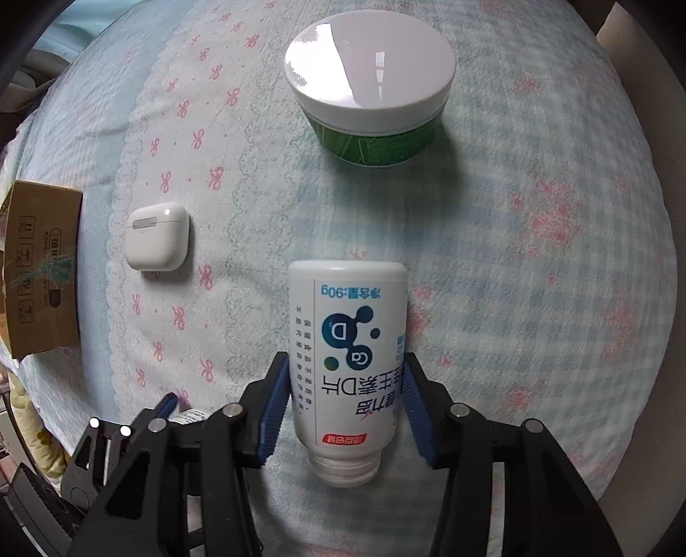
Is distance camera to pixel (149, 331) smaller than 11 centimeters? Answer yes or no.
No
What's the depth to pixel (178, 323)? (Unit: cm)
15.1
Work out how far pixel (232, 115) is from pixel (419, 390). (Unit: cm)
18.6
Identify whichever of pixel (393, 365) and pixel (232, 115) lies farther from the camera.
pixel (232, 115)
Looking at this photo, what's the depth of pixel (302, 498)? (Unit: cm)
14.3
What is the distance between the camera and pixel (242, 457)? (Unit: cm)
6.3
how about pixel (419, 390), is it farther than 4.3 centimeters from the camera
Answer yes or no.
Yes
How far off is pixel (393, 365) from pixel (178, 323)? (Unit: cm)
14.0
